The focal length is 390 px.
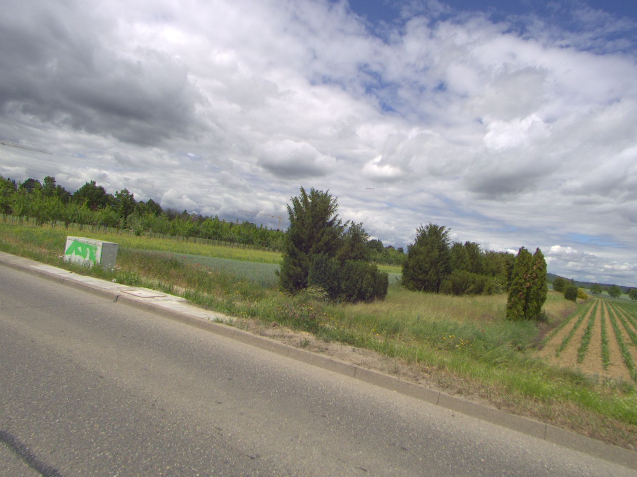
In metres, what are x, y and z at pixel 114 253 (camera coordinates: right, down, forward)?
(-6.17, 0.45, 12.07)

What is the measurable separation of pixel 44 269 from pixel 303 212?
37.7 ft

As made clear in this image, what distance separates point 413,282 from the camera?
1157 inches

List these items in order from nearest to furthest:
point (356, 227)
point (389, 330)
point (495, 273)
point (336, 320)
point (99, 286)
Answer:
1. point (99, 286)
2. point (389, 330)
3. point (336, 320)
4. point (356, 227)
5. point (495, 273)

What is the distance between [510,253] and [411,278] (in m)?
34.7

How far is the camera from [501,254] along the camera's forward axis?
55229 millimetres

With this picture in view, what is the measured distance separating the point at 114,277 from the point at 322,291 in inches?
356

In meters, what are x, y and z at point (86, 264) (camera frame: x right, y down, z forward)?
(-6.00, 0.64, 10.33)

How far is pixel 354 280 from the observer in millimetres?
18820

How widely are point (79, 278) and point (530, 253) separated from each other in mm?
19499

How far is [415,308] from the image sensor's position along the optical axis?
1798cm

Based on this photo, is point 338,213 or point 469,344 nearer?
point 469,344

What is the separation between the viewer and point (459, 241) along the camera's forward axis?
126 ft

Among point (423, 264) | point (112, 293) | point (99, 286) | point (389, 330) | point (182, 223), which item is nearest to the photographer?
point (112, 293)

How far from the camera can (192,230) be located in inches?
2883

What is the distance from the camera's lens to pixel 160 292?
8365 millimetres

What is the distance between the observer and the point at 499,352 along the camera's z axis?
35.6 feet

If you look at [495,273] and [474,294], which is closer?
[474,294]

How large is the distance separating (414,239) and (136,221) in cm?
4475

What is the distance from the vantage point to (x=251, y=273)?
22.3m

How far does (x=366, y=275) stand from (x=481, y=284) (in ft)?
77.0

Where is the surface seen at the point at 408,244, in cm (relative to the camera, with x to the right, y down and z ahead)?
(700, 46, 3026)

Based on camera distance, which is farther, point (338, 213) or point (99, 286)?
point (338, 213)
